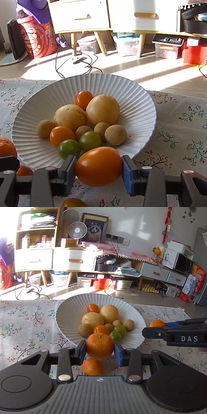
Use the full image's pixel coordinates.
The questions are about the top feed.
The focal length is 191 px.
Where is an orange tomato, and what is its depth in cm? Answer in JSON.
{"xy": [99, 166], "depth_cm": 12.0}
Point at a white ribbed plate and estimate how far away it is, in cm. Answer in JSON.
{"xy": [38, 108], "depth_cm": 30.6}
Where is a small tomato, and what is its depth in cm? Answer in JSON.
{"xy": [75, 205], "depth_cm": 18.5}
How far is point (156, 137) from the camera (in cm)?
26.3
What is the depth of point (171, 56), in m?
1.078
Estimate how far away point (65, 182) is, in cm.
9.5
